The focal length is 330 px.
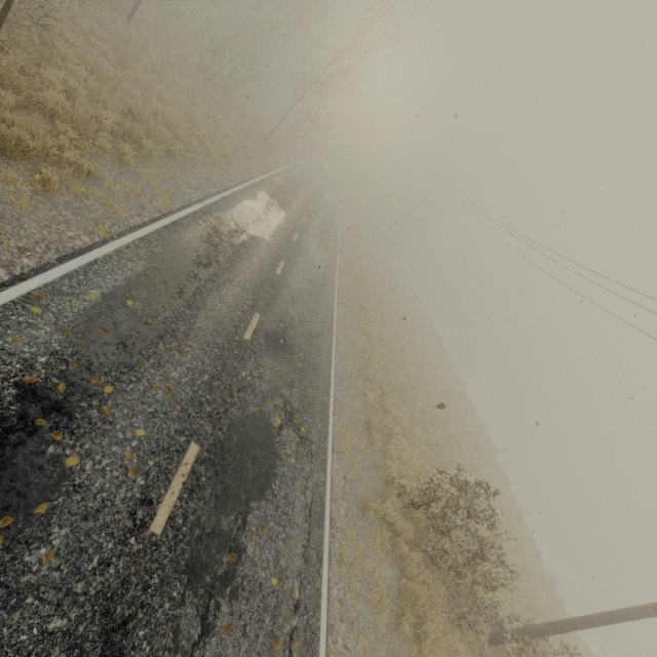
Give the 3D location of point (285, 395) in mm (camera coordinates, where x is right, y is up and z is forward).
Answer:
(-1144, -1805, 8820)

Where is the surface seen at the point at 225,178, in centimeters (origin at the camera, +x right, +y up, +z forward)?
(-495, 721, 1575)

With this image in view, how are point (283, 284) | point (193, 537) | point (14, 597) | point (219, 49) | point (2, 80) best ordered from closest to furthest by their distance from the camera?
point (14, 597)
point (193, 537)
point (2, 80)
point (283, 284)
point (219, 49)

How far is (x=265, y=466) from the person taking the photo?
6.79 meters

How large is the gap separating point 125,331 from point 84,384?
138 centimetres

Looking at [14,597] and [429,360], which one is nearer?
[14,597]

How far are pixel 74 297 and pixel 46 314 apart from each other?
638mm

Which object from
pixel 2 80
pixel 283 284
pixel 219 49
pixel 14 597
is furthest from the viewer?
pixel 219 49

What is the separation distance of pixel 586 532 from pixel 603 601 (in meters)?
28.2

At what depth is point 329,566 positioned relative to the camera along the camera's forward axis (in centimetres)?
676

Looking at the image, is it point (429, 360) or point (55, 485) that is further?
point (429, 360)

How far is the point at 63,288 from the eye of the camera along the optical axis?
5684 millimetres

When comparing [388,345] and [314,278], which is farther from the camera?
[388,345]

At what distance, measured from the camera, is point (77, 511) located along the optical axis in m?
4.01

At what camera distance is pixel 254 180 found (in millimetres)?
18797

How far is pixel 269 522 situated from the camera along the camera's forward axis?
6.11 m

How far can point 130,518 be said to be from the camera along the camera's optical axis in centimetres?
439

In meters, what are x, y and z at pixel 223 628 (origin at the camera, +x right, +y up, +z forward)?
(-1.44, -4.11, 4.50)

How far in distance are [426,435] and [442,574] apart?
683 centimetres

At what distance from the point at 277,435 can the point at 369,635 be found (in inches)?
169

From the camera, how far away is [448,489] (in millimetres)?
10070
